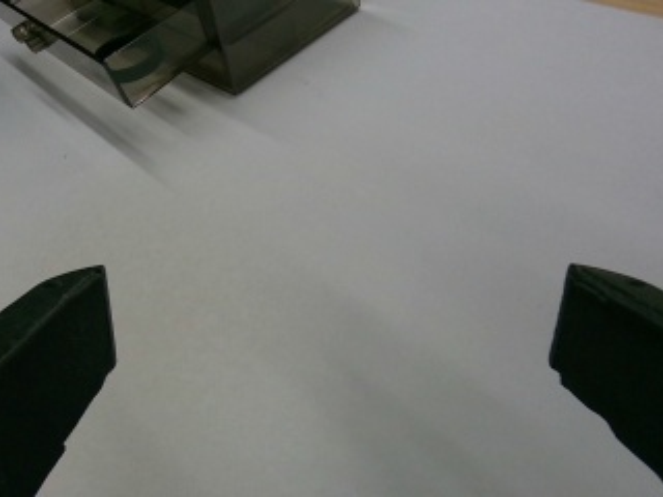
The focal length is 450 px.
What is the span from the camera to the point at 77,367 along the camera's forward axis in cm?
7.4

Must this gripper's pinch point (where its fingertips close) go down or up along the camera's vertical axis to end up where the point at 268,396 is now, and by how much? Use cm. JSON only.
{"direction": "down", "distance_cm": 5.2}

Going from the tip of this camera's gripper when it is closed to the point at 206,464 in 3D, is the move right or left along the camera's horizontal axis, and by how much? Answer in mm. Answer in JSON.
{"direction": "left", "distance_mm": 44}

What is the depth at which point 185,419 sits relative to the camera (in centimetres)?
17.1

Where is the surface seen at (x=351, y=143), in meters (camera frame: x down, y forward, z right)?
(-0.060, 0.261, 0.011)

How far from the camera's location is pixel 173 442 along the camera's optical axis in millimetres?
167

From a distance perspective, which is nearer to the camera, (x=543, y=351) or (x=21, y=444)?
(x=21, y=444)

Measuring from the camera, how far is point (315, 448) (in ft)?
0.533

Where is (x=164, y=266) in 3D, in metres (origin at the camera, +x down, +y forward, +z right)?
(0.009, 0.218, -0.083)

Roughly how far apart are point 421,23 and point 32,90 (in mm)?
305

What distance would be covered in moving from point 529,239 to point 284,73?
0.196m

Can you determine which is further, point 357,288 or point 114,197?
point 114,197

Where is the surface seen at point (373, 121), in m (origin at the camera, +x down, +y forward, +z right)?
(-0.076, 0.271, 0.025)

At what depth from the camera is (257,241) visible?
0.223 metres

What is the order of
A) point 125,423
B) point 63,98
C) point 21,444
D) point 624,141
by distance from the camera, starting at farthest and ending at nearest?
point 63,98
point 624,141
point 125,423
point 21,444

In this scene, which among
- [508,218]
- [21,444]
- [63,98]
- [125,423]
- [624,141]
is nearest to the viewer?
[21,444]

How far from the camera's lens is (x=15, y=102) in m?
0.329

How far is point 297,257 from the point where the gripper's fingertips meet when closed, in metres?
0.103

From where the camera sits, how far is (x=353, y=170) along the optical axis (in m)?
0.247

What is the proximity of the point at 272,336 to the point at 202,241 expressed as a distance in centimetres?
6.8

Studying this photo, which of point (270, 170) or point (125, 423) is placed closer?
point (125, 423)

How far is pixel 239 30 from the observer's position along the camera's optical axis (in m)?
0.271

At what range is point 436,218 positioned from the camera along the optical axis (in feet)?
0.729

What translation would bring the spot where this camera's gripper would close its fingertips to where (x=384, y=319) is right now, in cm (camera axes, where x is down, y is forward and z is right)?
(2.4, 7.9, 2.4)

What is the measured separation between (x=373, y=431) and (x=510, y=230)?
11.1 centimetres

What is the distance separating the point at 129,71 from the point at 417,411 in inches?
8.69

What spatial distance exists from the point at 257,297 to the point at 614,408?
146mm
